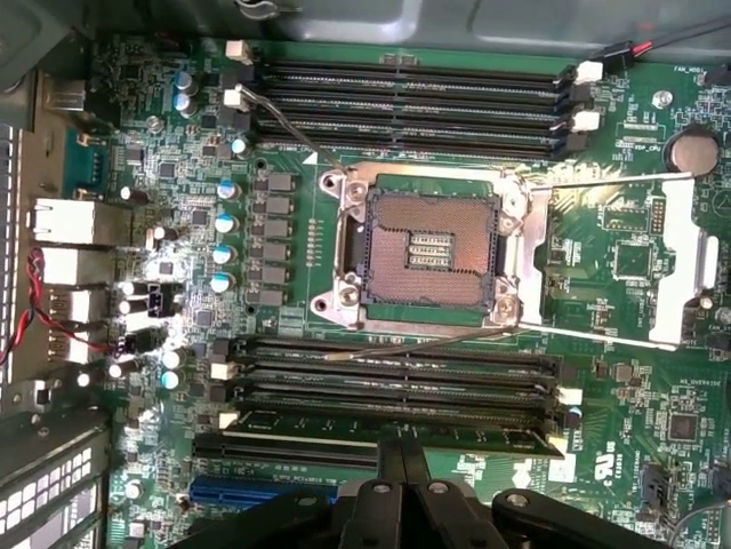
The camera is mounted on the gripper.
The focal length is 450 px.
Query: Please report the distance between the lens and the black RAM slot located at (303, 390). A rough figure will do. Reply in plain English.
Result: It's roughly 204 millimetres from the lens.
